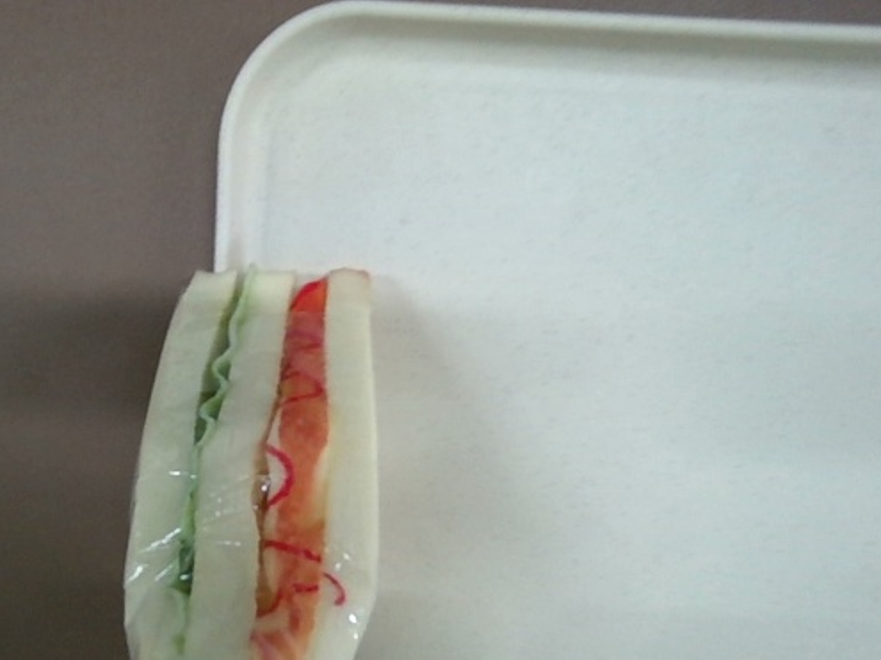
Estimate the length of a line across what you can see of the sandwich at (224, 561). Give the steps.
Real size ≈ 5.1 cm
Opposite edges: (127, 561), (378, 561)
Apparent size = 378 - 127 = 251 px
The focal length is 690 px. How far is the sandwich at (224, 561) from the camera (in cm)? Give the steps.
Distance from the camera = focal length × real size / apparent size = 690 × 5.1 / 251 = 14.0 cm
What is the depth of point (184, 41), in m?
0.184
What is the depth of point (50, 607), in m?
0.231
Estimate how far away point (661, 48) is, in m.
0.170
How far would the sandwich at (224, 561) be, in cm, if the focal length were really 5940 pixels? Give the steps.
Distance from the camera = focal length × real size / apparent size = 5940 × 5.1 / 251 = 120.7 cm
